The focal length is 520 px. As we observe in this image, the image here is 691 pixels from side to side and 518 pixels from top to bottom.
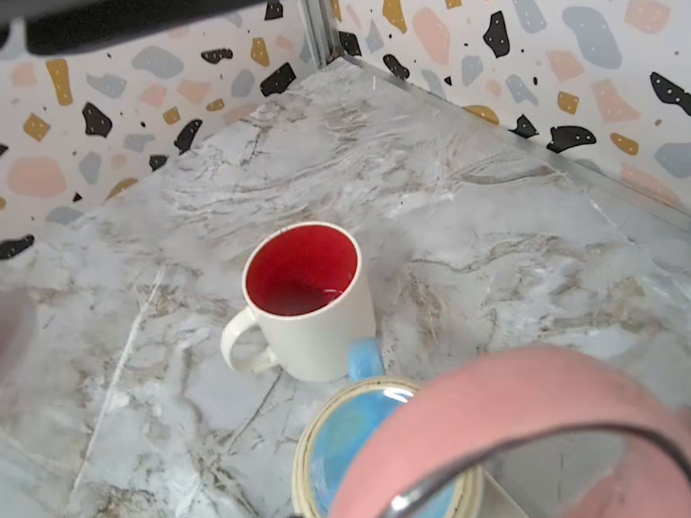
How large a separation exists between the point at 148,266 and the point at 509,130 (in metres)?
0.401

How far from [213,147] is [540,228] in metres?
0.384

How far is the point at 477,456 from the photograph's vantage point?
7.3 cm

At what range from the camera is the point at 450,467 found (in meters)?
0.073

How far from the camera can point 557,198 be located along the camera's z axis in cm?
46.5

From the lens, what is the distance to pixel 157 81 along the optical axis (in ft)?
2.094

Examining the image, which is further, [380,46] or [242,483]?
[380,46]

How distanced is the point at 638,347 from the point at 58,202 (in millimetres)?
631

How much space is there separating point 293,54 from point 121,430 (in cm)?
52.6

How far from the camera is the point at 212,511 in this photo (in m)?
0.347

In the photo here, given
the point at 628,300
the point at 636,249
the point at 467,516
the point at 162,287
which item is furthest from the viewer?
the point at 162,287

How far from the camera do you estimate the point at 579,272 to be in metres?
0.413

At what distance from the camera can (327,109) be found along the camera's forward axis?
2.069 feet

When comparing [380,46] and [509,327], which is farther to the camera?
[380,46]

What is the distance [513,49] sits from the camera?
1.659ft

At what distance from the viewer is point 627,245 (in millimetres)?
420

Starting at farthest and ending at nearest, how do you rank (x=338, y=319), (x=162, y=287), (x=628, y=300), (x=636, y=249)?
1. (x=162, y=287)
2. (x=636, y=249)
3. (x=628, y=300)
4. (x=338, y=319)

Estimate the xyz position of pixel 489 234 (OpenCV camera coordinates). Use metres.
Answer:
(0.124, -0.021, 0.455)

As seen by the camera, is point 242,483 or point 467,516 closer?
point 467,516

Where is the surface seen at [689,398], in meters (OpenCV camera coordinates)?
(0.217, 0.082, 0.338)

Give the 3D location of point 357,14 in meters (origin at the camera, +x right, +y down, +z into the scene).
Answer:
(0.015, -0.296, 0.666)

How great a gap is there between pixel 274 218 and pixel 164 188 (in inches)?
6.20

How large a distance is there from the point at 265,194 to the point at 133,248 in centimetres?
14.6
